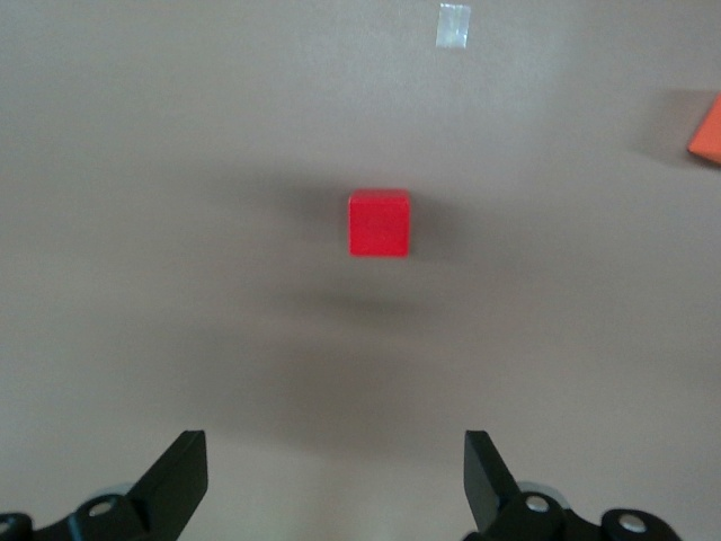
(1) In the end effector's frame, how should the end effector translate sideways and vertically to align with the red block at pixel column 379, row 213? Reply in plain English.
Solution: The gripper should go 22 millimeters right and 95 millimeters up.
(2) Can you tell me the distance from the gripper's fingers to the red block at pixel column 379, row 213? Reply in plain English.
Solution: I estimate 219 millimeters.
